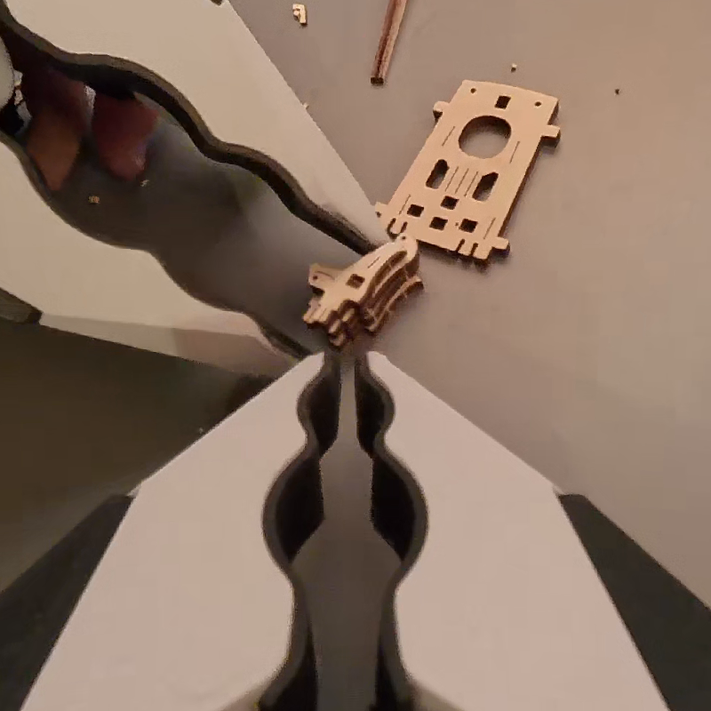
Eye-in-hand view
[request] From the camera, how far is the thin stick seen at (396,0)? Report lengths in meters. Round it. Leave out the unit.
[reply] 0.22
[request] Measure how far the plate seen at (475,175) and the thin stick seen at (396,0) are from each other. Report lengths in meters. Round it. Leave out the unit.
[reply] 0.07
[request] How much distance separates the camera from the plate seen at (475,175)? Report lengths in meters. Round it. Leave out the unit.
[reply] 0.19
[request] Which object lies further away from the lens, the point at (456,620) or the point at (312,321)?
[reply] point at (312,321)
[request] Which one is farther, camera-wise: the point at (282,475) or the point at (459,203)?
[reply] point at (459,203)
